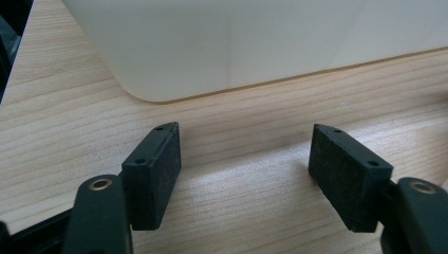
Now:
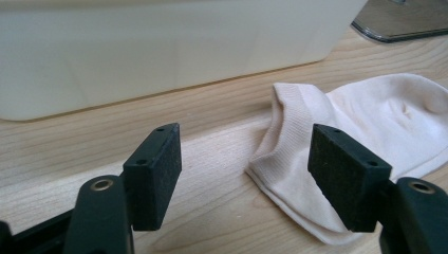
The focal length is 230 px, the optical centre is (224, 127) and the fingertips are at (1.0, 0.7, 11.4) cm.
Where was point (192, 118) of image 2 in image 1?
[348, 109]
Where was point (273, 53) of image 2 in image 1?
out of view
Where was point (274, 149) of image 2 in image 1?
out of view
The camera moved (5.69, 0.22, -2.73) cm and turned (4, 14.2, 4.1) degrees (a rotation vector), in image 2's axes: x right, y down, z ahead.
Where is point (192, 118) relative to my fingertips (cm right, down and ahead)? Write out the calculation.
In image 1: (348, 109)
Lens distortion: small
Corrected for the turn = (348, 109) rotated by (-4, -14.2, -4.1) degrees = (281, 120)
Shift in x = 281 - 192 = 89 px
Pixels from centre = 281 - 224 = 57 px
Depth = (focal length * move right - pixels from centre * move ahead) / shift = (230 * 5.69 - 57 * (-2.73)) / 89 = (1308.7 - (-155.61)) / 89 = 1464.31 / 89 = 16.5 cm
Right of the camera = (x - centre x) * depth / focal length = (192 - 224) * 16.5 / 230 = -2.3 cm
Down from the camera = (y - centre y) * depth / focal length = (118 - 127) * 16.5 / 230 = -0.6 cm
Offset = (right, down, depth) - fingertips = (-2.3, -0.6, 16.5) - (1.0, 0.7, 11.4) = (-3.3, -1.3, 5.1) cm
If I closed now, would that point be between the fingertips? no
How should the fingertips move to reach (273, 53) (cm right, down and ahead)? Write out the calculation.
In image 1: out of view, so can't triangulate
Estimated depth ~ 18.2 cm
Right of the camera = (x - centre x) * depth / focal length = (273 - 224) * 18.2 / 230 = 3.9 cm
Down from the camera = (y - centre y) * depth / focal length = (53 - 127) * 18.2 / 230 = -5.9 cm
Offset = (right, down, depth) - fingertips = (3.9, -5.9, 18.2) - (1.0, 0.7, 11.4) = (2.9, -6.6, 6.8) cm
If I closed now, would that point be between the fingertips? no
